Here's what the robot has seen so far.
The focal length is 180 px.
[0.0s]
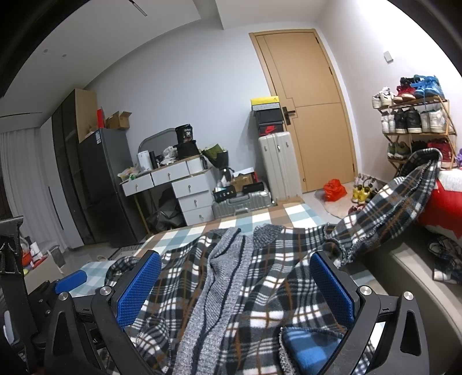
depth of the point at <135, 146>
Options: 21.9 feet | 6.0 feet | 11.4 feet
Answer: 6.0 feet
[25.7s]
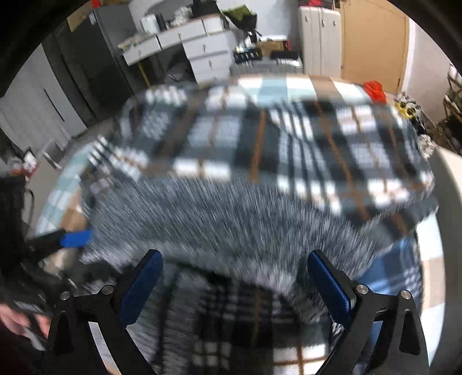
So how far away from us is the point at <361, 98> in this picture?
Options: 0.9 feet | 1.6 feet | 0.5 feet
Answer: 0.9 feet
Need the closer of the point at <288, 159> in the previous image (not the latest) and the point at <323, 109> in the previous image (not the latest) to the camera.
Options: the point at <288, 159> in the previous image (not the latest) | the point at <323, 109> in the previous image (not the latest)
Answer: the point at <288, 159> in the previous image (not the latest)
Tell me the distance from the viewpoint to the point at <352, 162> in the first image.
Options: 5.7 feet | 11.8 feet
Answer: 5.7 feet
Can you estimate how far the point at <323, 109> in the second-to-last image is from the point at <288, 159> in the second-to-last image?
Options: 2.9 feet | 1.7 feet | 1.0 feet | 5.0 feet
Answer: 2.9 feet
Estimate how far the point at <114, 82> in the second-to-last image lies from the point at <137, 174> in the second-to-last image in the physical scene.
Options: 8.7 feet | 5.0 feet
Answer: 5.0 feet
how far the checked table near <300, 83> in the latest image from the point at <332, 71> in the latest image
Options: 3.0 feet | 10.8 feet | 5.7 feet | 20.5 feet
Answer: 3.0 feet
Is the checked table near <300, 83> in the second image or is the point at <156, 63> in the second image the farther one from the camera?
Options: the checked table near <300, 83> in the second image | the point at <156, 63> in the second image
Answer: the point at <156, 63> in the second image
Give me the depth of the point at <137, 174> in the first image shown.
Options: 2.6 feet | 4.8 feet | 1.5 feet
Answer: 4.8 feet
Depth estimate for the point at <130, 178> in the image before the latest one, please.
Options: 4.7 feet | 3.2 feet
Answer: 4.7 feet
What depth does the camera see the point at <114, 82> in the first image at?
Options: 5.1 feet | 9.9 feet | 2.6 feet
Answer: 5.1 feet
